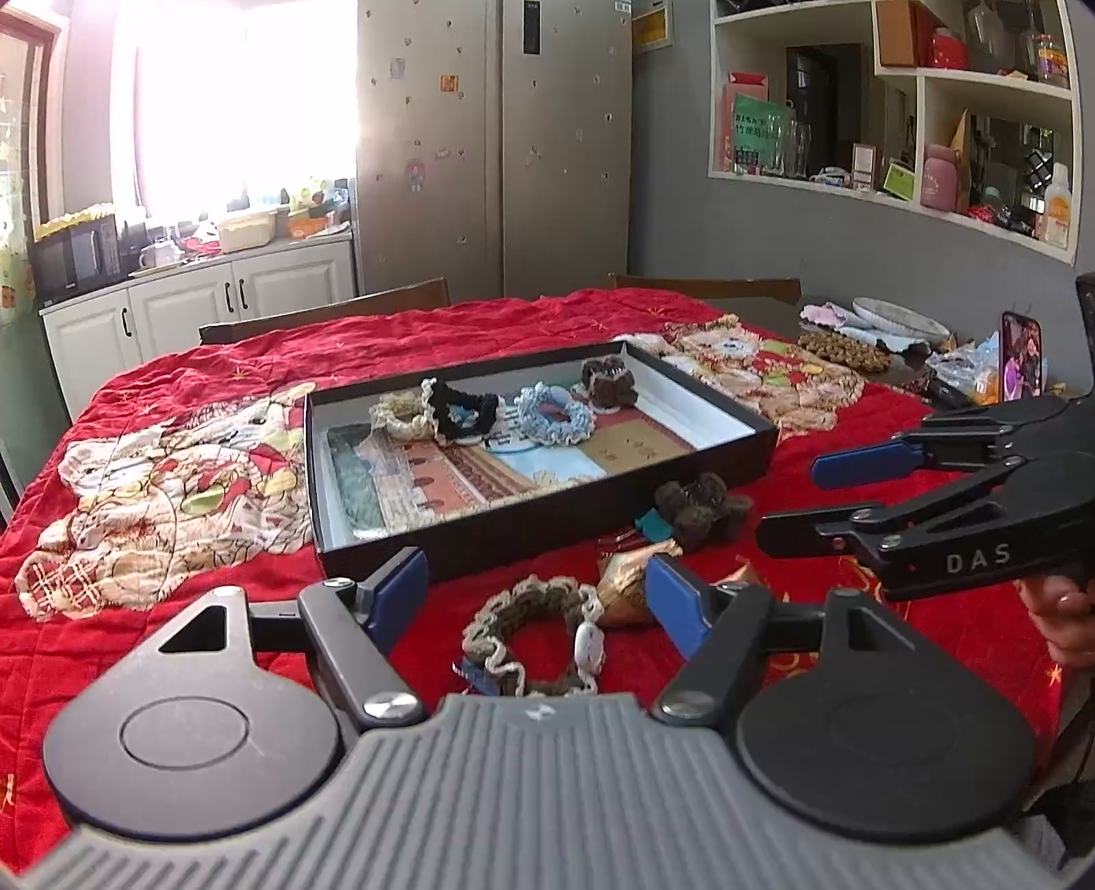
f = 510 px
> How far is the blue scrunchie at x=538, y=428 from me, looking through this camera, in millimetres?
396 millimetres.
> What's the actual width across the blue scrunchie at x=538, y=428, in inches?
2.5 inches.
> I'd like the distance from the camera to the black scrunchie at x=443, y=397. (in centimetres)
38.3 centimetres.
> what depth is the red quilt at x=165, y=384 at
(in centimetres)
51.4 centimetres.
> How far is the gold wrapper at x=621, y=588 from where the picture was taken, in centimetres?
23.2 centimetres.
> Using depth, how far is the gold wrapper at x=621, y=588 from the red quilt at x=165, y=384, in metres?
0.603 metres.
